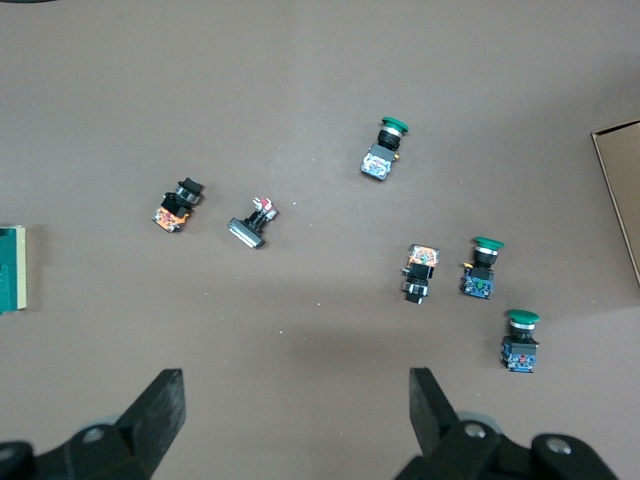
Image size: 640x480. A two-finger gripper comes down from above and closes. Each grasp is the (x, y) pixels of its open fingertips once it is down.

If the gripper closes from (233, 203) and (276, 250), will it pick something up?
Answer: Yes

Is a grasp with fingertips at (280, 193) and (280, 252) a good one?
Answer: No

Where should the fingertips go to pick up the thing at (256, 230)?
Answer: [[257, 255], [259, 191]]

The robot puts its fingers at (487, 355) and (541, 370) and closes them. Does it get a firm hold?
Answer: Yes

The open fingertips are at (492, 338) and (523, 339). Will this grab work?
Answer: No

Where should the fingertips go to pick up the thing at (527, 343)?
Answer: [[497, 338], [540, 342]]

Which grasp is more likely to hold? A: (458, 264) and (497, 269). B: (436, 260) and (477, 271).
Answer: A

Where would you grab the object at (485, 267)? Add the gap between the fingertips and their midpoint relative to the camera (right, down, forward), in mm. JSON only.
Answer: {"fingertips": [[459, 262], [497, 271]], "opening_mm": 53, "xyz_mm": [213, 34, 526]}

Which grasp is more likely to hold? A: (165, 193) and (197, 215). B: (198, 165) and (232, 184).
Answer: A

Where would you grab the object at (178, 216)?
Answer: [[170, 234], [196, 177]]

